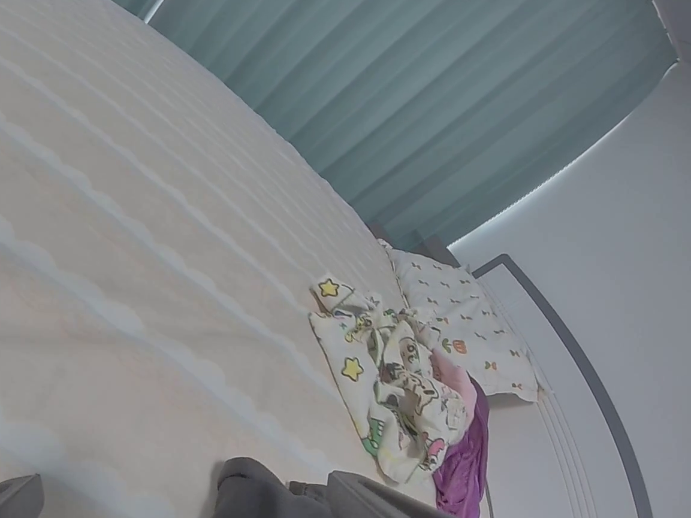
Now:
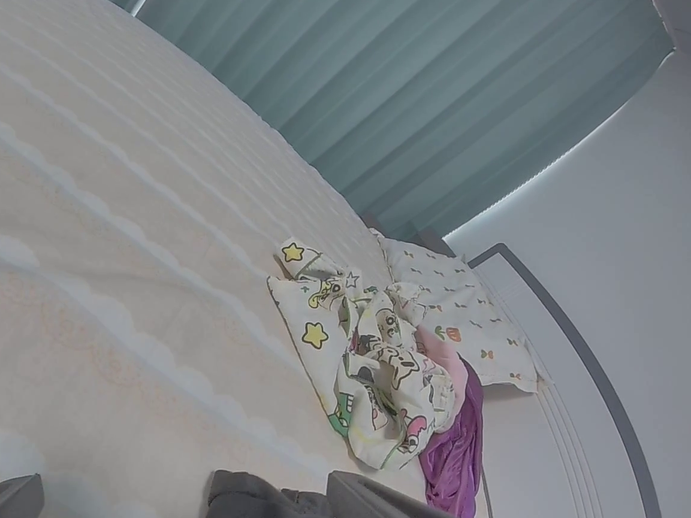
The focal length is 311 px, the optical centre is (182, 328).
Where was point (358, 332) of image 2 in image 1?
[384, 360]
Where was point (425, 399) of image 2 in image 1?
[443, 422]
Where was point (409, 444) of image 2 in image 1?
[429, 462]
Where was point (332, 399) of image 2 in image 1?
[365, 424]
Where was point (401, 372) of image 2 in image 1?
[424, 399]
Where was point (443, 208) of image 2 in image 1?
[449, 217]
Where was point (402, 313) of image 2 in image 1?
[419, 338]
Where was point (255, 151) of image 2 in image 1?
[278, 173]
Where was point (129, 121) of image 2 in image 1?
[178, 158]
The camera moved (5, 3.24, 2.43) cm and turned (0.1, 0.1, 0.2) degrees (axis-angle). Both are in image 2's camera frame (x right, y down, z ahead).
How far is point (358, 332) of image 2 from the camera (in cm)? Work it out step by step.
Same point in image 1: (384, 360)
Lens distortion: too large to triangulate
Depth ~ 29.3 cm
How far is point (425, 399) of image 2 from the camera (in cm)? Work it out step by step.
Same point in image 1: (443, 422)
Lens distortion: too large to triangulate
Depth ~ 22.5 cm
